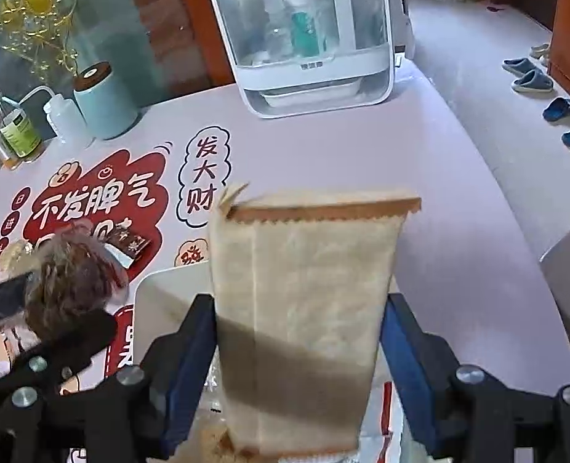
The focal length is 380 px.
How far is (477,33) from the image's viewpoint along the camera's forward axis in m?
2.042

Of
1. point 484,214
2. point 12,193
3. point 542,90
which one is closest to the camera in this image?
point 484,214

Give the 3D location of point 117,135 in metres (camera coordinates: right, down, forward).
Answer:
(-0.345, -0.190, 0.697)

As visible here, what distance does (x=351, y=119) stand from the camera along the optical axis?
0.576 meters

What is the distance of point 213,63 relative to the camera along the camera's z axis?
27.98 inches

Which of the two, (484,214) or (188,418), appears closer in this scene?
(188,418)

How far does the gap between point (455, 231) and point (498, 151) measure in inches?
49.96

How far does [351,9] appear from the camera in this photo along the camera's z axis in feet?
1.472

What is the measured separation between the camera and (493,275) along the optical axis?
372 mm

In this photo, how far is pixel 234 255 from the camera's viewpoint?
10.9cm

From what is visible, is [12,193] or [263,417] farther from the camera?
[12,193]

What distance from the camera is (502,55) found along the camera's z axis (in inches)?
72.26

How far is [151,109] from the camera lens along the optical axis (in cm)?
73.5

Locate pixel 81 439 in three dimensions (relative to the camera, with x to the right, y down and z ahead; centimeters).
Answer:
(-4.8, 5.0, 6.9)

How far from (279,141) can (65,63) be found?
0.533 m

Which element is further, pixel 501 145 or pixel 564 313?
pixel 501 145

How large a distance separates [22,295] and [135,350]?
0.182 m

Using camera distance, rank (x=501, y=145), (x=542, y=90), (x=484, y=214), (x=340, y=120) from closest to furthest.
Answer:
(x=484, y=214) < (x=340, y=120) < (x=501, y=145) < (x=542, y=90)

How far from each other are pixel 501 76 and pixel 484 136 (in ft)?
1.948

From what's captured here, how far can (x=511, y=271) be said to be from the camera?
36.8cm

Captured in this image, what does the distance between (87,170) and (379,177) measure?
54.0cm

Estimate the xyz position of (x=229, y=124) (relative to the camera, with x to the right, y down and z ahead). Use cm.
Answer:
(-9.7, -18.6, 63.4)

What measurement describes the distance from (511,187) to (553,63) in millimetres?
1019
